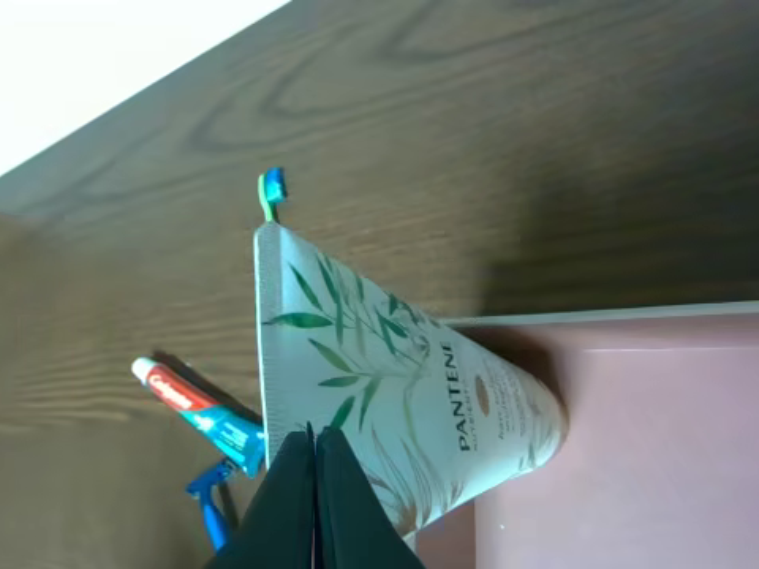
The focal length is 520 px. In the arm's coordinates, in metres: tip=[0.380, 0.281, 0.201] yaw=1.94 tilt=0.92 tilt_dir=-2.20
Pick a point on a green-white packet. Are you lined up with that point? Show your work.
Green-white packet: pixel (449, 419)
Going straight down, the gripper lands at: (384, 465)
Gap right in the picture ≈ 0.005 m
Gap up in the picture ≈ 0.011 m
Picture right, in the arm's axes = (cos(yaw), sin(yaw)) = (cos(1.94), sin(1.94)) = (-0.361, 0.933)
Picture up, in the arm's axes = (-sin(yaw), cos(yaw)) = (-0.933, -0.361)
Move = gap right · picture right + gap up · picture up = 0.005 · (-0.361, 0.933) + 0.011 · (-0.933, -0.361) = (-0.012, 0.001) m
Target = tip + move = (0.380, 0.281) + (-0.012, 0.001) = (0.368, 0.282) m
Length of the move = √((-0.012)² + 0.001²) = 0.012 m
Lined up (within 0.02 m)? 0.012 < 0.02, so yes
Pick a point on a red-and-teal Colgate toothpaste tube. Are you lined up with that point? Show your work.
Red-and-teal Colgate toothpaste tube: pixel (231, 432)
Going straight down, the gripper lands at: (384, 465)
Gap right in the picture ≈ -0.203 m
Gap up in the picture ≈ 0.011 m
Picture right, in the arm's axes = (cos(yaw), sin(yaw)) = (cos(1.94), sin(1.94)) = (-0.361, 0.933)
Picture up, in the arm's axes = (-sin(yaw), cos(yaw)) = (-0.933, -0.361)
Move = gap right · picture right + gap up · picture up = -0.203 · (-0.361, 0.933) + 0.011 · (-0.933, -0.361) = (0.063, -0.193) m
Target = tip + move = (0.380, 0.281) + (0.063, -0.193) = (0.443, 0.088) m
Length of the move = √(0.063² + (-0.193)²) = 0.203 m
Lined up (within 0.02 m)? 0.203 ≥ 0.02, so no
